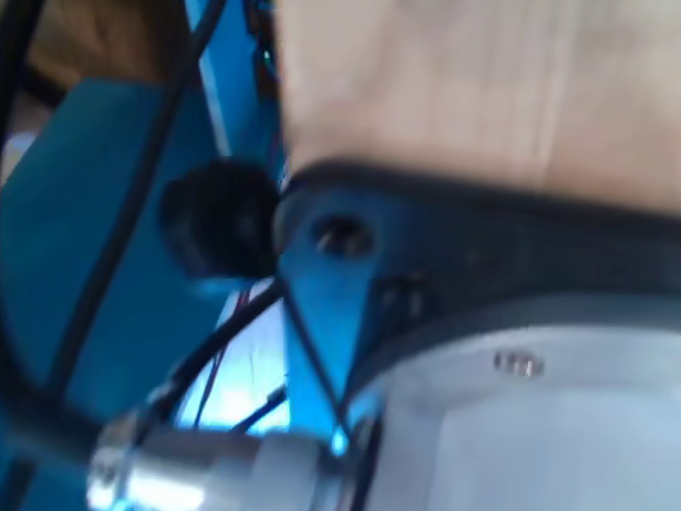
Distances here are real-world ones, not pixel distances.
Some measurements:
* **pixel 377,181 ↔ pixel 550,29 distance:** 3.6 cm
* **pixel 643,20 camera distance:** 11.5 cm
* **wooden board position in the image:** 563,23
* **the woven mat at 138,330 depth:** Not in view
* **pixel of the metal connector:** 198,478
